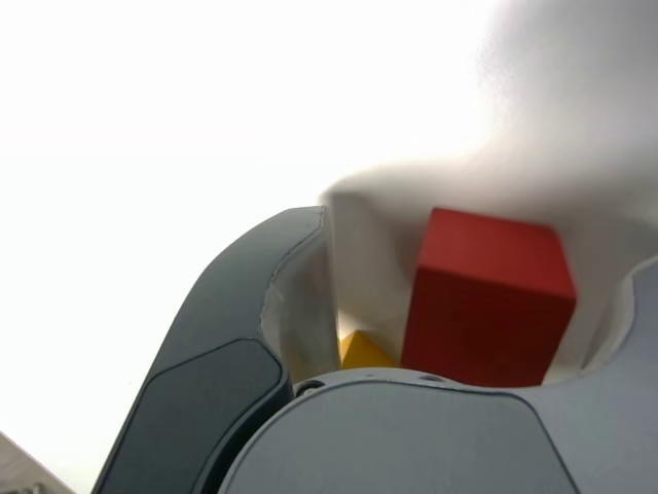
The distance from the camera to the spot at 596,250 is 127 mm.
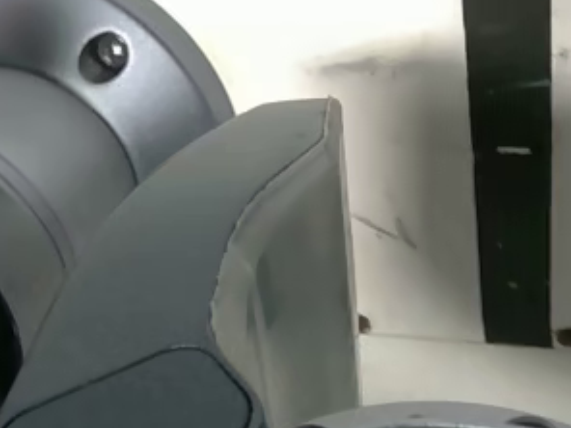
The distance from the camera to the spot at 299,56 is 191 mm.
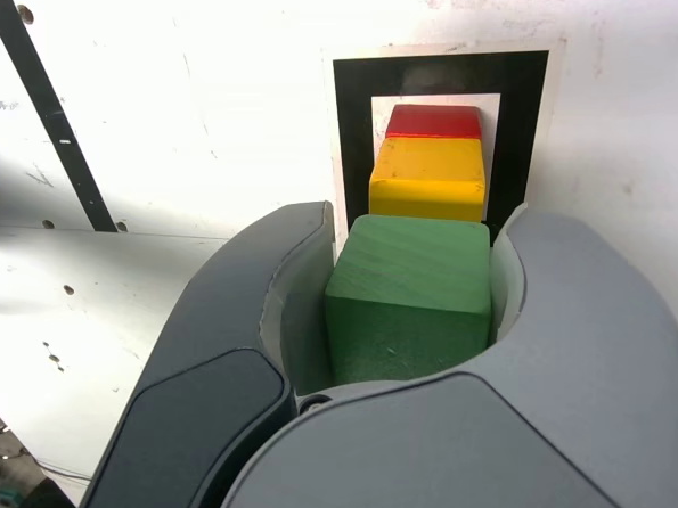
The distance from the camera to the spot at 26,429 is 560 mm.
